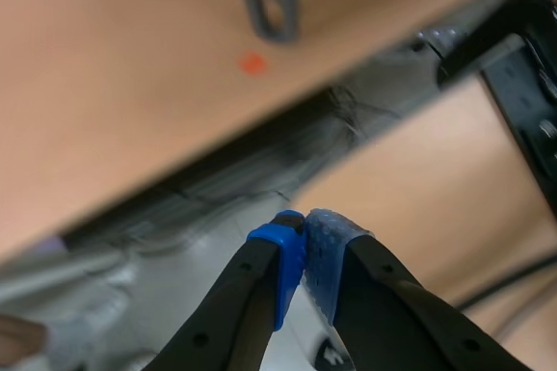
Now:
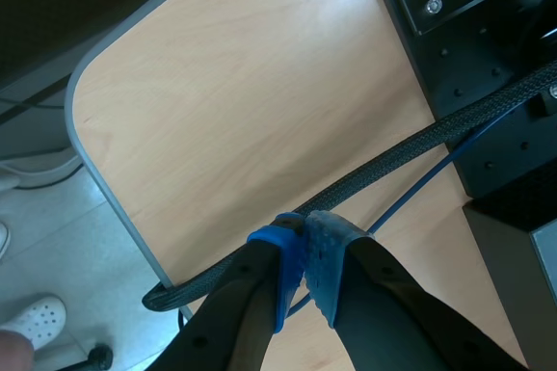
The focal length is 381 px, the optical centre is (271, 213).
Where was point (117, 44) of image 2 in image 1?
[323, 175]
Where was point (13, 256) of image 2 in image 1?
[127, 315]
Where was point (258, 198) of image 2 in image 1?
hidden
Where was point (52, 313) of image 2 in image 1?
hidden
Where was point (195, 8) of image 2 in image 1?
[379, 152]
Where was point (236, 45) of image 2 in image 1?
[407, 177]
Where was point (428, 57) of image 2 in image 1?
[556, 186]
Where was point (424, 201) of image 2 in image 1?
[555, 296]
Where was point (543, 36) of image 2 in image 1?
out of view
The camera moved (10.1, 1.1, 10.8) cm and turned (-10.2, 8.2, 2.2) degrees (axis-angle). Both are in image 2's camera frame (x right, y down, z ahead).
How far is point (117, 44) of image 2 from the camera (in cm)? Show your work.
Match in image 1: (323, 175)
Lens distortion: small
With the camera's turn undone = (323, 175) rotated by (10.2, -8.2, -2.2) degrees = (266, 104)
Shift in x = 266 - 117 = 149 px
Pixels from centre = 266 - 271 = -5 px
Depth = (focal length * move right - pixels from centre * move ahead) / shift = (381 * 10.1 - (-5) * 10.8) / 149 = (3848.1 - (-54)) / 149 = 3902.1 / 149 = 26.2 cm
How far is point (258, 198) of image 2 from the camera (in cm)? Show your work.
Match in image 1: hidden, so can't triangulate
Estimated depth ≈ 28.7 cm
